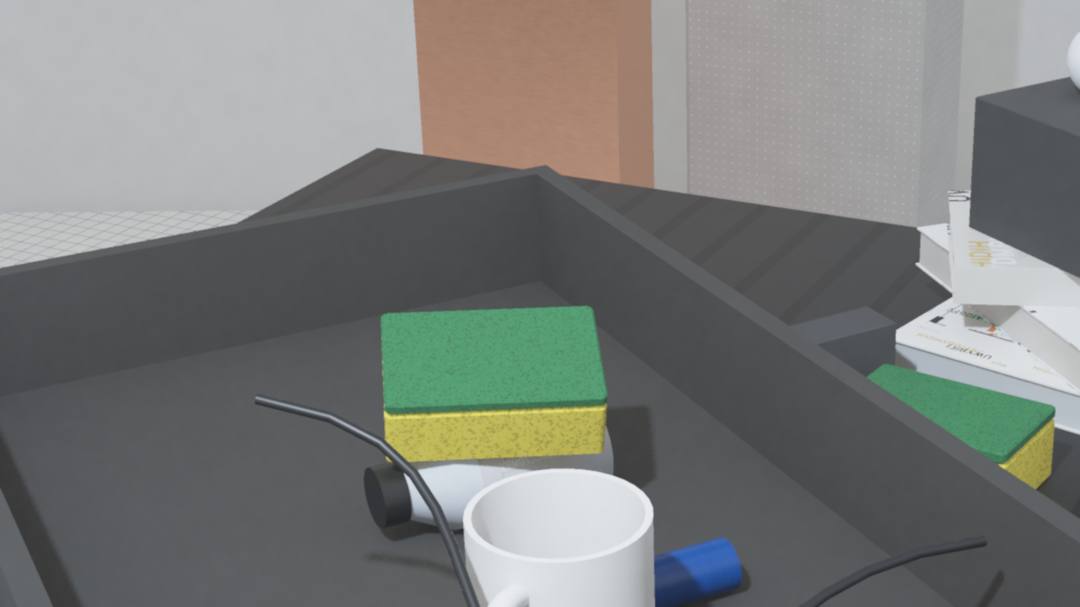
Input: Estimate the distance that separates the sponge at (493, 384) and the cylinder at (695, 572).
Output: around 5.1 inches
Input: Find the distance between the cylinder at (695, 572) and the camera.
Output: around 33.8 inches
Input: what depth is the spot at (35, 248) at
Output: around 130.2 inches
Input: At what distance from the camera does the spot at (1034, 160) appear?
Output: around 40.8 inches
